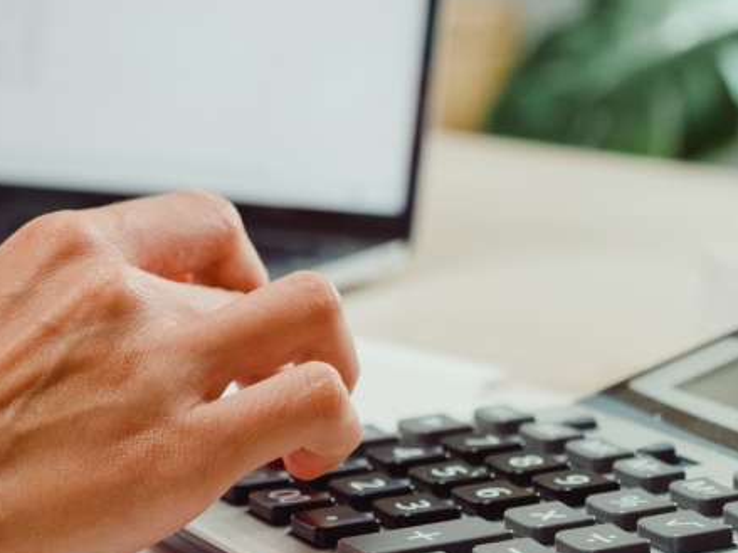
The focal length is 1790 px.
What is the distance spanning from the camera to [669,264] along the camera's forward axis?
0.91 meters

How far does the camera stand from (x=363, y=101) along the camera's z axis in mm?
869

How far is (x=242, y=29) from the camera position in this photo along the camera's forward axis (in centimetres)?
88

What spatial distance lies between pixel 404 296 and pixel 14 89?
24 centimetres

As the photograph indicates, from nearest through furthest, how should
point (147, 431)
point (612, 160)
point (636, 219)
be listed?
1. point (147, 431)
2. point (636, 219)
3. point (612, 160)

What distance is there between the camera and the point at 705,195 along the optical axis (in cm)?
109

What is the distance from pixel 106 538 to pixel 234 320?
0.21 ft

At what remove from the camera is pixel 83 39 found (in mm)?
901

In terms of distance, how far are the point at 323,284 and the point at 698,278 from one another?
1.48 feet

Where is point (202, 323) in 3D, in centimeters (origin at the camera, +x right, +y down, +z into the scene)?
(-4, 1, 44)

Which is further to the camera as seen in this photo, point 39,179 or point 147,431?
point 39,179

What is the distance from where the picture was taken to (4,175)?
2.95ft

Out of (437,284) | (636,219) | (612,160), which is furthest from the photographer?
(612,160)

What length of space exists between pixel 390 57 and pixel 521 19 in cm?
210

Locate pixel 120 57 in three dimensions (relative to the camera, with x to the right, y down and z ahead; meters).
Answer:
(-0.12, -0.11, 0.90)

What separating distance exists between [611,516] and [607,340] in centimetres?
30

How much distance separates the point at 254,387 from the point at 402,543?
0.05 m

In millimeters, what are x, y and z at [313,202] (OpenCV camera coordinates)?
(-27, -35, 866)

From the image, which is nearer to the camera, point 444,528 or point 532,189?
point 444,528

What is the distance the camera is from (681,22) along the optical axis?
97.8 inches

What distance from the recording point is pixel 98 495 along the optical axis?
0.41 m

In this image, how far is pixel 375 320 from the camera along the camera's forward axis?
2.56ft

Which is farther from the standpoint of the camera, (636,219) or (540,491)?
(636,219)
